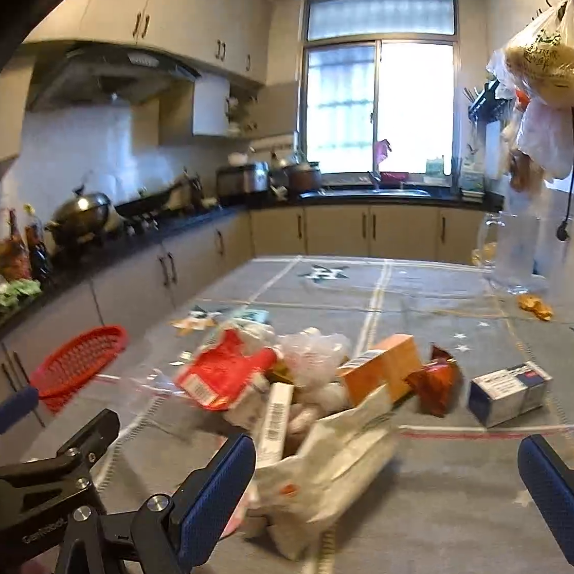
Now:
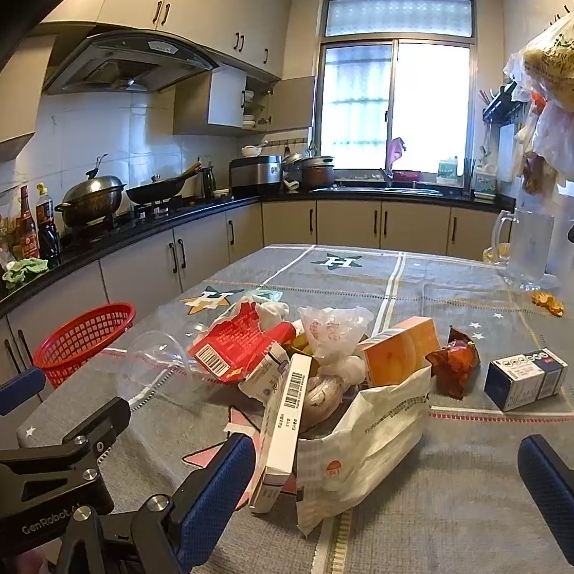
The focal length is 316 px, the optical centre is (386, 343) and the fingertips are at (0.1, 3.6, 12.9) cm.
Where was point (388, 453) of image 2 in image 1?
[354, 475]
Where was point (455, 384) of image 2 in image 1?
[437, 403]
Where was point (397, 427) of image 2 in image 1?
[363, 449]
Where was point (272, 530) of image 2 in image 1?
[261, 554]
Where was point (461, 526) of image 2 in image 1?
[440, 547]
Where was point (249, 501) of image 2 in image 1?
[239, 527]
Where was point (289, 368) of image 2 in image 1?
[271, 398]
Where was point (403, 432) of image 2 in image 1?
[368, 454]
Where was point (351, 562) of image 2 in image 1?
out of view
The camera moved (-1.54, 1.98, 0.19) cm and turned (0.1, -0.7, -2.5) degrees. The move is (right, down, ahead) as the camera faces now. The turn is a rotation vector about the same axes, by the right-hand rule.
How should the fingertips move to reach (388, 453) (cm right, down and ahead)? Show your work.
Match in image 1: (354, 475)
Lens distortion: too large to triangulate
Depth by eye ≈ 18.4 cm
Right of the camera ≈ 0.1 cm
Down from the camera ≈ 6.7 cm
Offset = (right, down, depth) − fingertips = (0.1, 6.7, 18.4) − (0.1, 3.6, 12.9) = (0.0, 3.1, 5.5) cm
If I closed now, would that point be between the fingertips? no
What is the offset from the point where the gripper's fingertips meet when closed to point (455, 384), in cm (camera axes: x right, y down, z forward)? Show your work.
Match in image 1: (437, 403)
Lens distortion: small
With the camera's turn undone = (437, 403) rotated by (-0.1, 0.7, 2.5) degrees = (438, 406)
Disparity in y = 406 − 384 = 22 px
Pixels from centre = 406 − 343 = 63 px
Depth = (focal length × move down − pixels from centre × move ahead) ÷ disparity = (316 × 1.98 − 63 × 0.19) ÷ 22 = (625.68 − 11.97) ÷ 22 = 613.71 ÷ 22 = 27.9 cm
Right of the camera ≈ 6.3 cm
Down from the camera ≈ 3.7 cm
Offset = (right, down, depth) − fingertips = (6.3, 3.7, 27.9) − (0.1, 3.6, 12.9) = (6.2, 0.1, 15.0) cm
If I closed now, would that point be between the fingertips? no
